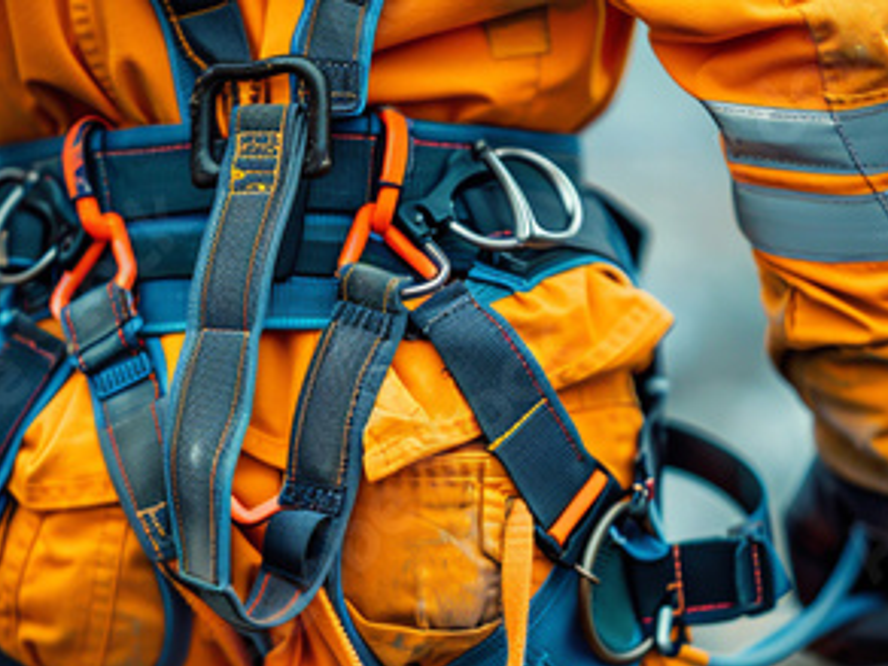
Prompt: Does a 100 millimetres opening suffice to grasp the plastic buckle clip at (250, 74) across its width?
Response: Yes

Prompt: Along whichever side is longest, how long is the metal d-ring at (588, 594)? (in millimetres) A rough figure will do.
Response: Approximately 75 millimetres

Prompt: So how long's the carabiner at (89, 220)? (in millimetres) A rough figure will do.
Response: Approximately 103 millimetres

